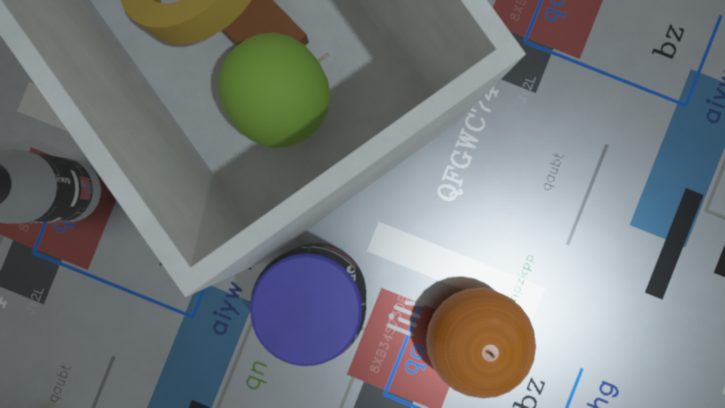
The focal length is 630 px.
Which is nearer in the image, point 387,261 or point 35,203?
point 35,203

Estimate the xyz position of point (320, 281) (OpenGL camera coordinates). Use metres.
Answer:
(-0.028, -0.052, -0.422)

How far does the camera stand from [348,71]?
1.710 feet

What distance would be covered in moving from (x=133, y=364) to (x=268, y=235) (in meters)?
0.287

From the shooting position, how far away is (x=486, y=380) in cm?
44.8

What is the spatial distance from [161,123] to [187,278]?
195 mm

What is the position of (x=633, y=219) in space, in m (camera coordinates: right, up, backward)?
(0.223, -0.013, -0.521)

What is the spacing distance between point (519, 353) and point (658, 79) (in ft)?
0.845

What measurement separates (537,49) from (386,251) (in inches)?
8.20

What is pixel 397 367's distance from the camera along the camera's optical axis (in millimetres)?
520

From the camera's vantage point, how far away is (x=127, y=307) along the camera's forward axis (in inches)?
20.56

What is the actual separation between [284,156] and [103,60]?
156 millimetres

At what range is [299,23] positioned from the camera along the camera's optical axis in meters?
0.522

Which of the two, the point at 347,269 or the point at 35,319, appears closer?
the point at 347,269

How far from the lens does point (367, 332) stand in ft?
1.708

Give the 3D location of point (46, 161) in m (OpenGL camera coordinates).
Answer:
(-0.225, 0.030, -0.450)

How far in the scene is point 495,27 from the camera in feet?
0.995

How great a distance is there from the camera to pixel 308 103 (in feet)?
1.430

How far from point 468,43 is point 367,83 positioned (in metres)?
0.192

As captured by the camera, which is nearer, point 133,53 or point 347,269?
point 347,269

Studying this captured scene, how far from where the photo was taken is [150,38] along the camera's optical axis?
523 millimetres
